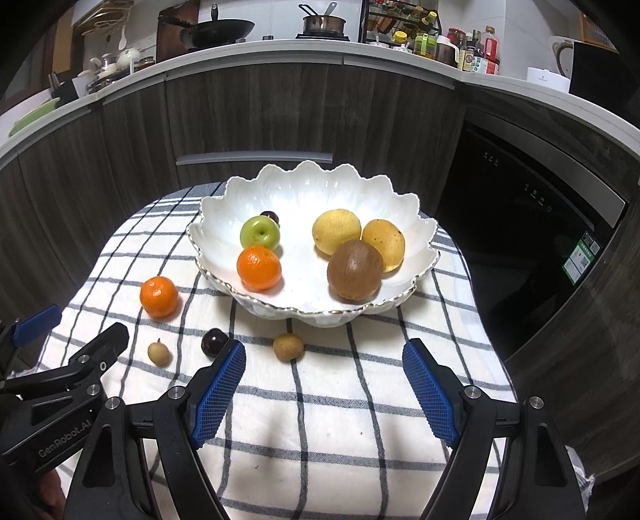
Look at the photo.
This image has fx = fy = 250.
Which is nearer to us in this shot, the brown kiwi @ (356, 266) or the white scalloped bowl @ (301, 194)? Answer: The brown kiwi
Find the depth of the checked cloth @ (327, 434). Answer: 17.0 cm
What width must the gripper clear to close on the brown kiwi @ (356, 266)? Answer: 5.5 cm
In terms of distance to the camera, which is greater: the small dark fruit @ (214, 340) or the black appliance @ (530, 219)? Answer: The black appliance
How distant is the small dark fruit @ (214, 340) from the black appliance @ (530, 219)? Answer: 57.9 cm
